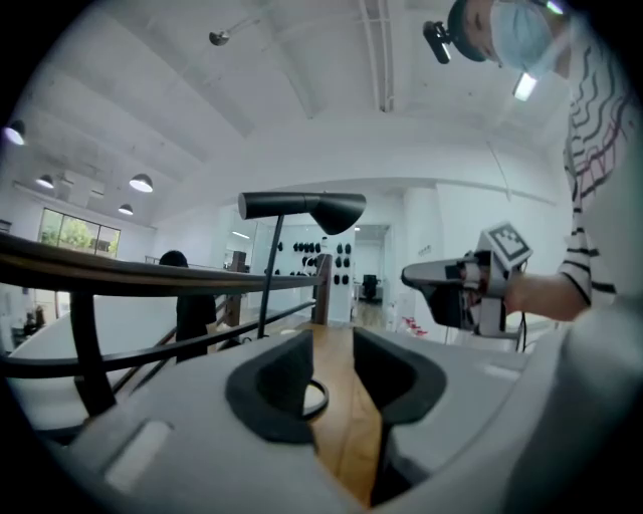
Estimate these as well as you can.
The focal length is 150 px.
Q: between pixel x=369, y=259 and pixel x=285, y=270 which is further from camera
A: pixel x=369, y=259
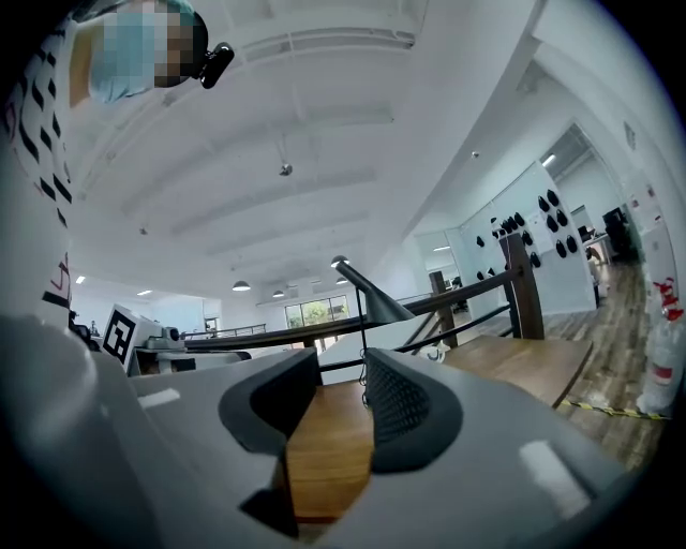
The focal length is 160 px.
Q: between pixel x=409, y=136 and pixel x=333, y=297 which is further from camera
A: pixel x=333, y=297
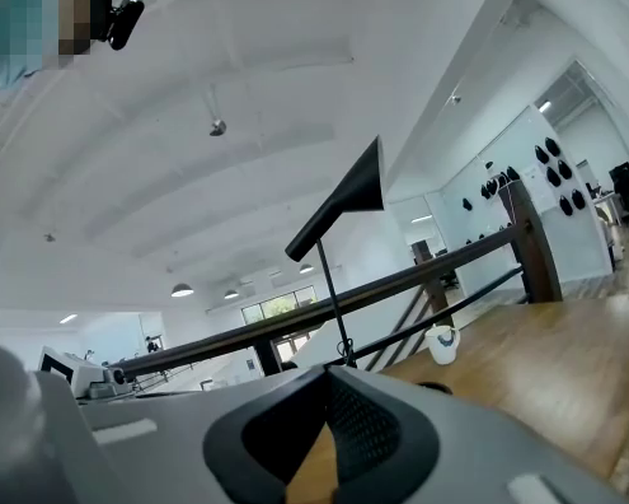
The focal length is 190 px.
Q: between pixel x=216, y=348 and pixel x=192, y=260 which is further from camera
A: pixel x=192, y=260
